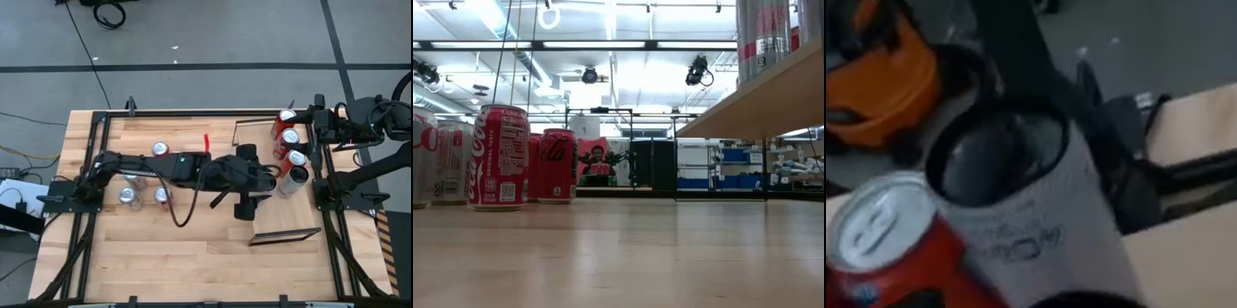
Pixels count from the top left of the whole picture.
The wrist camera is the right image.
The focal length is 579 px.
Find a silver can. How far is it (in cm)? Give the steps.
Pixel: (1017, 204)
Edges: (964, 239), (1098, 186)
Size in the image = √((1098 - 964)² + (239 - 186)²) = 144 px
Real size ≈ 5.0 cm
Depth = focal length · real size / size in the image = 579 · 5.0 / 144 = 20.1 cm
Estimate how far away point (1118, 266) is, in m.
0.234
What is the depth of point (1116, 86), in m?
2.106
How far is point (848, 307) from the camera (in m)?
0.272
